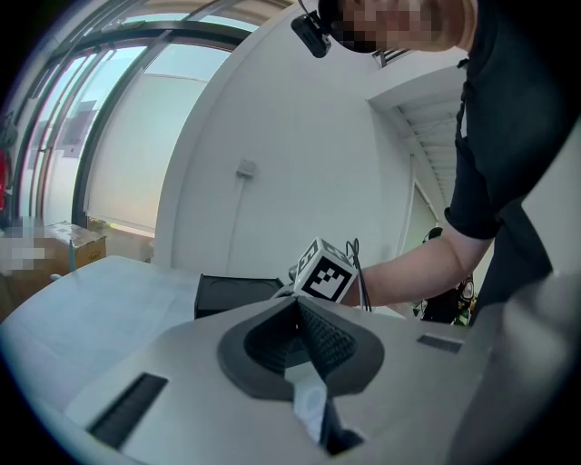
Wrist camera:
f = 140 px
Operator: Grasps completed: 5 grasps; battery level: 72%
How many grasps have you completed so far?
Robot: I have completed 5 grasps so far.
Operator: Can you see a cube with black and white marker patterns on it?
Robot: Yes, you can.
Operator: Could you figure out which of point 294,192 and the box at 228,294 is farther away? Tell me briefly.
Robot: point 294,192
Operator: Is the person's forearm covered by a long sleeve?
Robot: No, it's bare.
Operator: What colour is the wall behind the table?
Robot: White.
